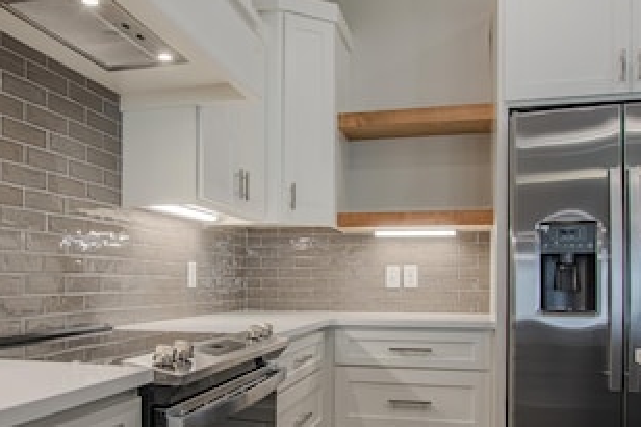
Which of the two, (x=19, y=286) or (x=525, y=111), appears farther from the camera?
(x=525, y=111)

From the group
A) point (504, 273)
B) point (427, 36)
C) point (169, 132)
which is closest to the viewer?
point (169, 132)

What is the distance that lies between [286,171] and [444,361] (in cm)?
114

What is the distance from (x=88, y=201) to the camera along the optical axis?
1.99 metres

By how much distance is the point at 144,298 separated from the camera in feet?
7.55

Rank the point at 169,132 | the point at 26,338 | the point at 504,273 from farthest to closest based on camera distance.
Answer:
the point at 504,273, the point at 169,132, the point at 26,338

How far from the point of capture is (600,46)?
2.64 m

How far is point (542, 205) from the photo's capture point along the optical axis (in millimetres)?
2481

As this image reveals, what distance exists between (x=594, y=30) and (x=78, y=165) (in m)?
2.08

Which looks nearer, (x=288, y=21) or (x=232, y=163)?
(x=232, y=163)

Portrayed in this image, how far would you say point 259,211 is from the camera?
110 inches

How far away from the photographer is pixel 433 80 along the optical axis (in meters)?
3.36

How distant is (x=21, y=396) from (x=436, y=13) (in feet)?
9.99

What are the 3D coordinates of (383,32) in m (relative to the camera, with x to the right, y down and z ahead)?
(0.32, -0.95, 3.46)

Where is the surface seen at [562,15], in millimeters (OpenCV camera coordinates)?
(967, -779, 2686)

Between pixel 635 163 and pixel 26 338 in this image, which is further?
pixel 635 163

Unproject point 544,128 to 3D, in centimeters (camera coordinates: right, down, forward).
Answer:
(86, -32, 253)

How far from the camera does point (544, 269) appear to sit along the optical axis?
2.47 m

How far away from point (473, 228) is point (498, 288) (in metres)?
0.45

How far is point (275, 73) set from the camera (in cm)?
295

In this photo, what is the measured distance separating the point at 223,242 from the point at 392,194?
3.11 ft

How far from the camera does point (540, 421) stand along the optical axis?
2395 millimetres

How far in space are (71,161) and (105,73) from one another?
301 millimetres
